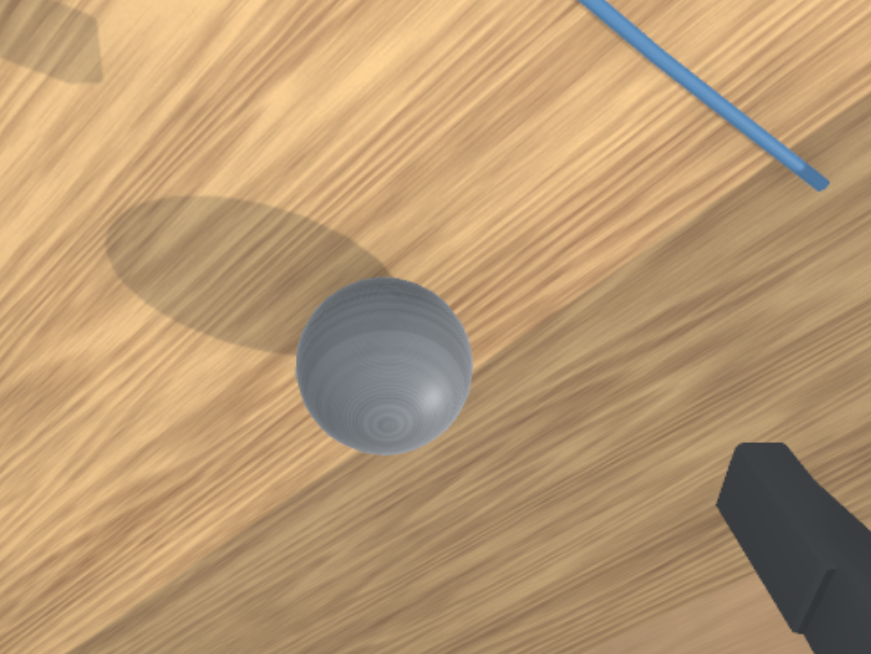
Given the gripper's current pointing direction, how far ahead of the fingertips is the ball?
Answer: 3.9 cm
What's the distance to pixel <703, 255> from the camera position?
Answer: 16.8 cm
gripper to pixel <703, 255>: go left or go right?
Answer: right
